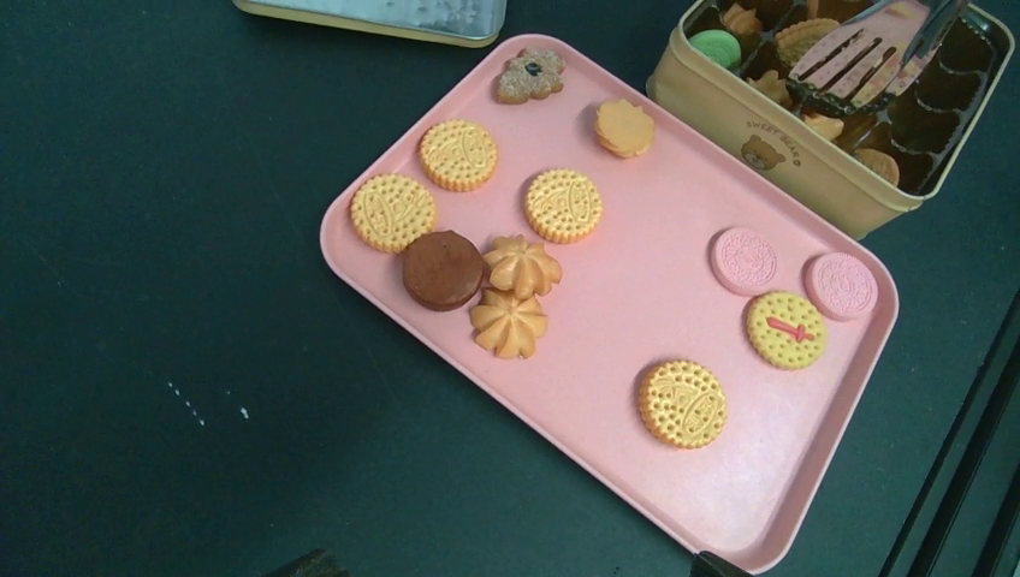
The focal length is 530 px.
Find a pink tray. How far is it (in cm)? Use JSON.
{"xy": [639, 307], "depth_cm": 30.9}
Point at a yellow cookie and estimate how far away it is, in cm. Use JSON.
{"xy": [788, 335], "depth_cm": 30.8}
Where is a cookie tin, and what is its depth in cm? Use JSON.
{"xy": [919, 131], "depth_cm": 33.9}
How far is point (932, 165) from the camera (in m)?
0.31
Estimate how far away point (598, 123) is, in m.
0.33
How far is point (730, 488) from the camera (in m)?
0.28
